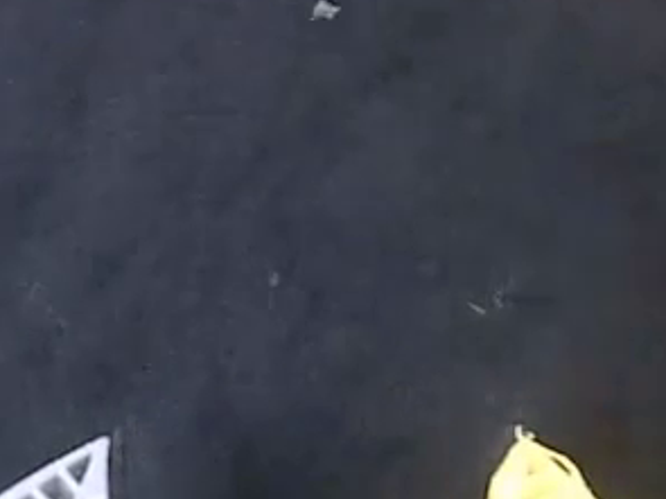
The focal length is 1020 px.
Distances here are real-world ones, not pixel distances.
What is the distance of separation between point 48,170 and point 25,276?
16 millimetres

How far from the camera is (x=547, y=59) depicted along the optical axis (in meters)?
0.16

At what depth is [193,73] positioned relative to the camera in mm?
155

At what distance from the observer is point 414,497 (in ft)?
0.49

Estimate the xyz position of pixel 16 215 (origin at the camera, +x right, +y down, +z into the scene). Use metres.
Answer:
(-0.046, -0.005, 0.147)

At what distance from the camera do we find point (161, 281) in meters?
0.15

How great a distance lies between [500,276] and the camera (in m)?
0.16

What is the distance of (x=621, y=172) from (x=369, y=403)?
0.05 m

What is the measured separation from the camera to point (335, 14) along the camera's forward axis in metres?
0.16

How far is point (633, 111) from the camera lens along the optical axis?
163 mm

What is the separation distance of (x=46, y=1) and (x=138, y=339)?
0.174ft

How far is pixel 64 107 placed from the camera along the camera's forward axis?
0.494 feet

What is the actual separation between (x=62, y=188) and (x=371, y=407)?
56mm

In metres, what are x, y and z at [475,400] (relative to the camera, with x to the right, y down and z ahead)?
(0.020, 0.022, 0.153)

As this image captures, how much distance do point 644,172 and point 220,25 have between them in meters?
0.07

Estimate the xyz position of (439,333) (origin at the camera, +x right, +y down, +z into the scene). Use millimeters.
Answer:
(15, 12, 154)

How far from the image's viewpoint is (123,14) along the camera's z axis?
15.4 centimetres
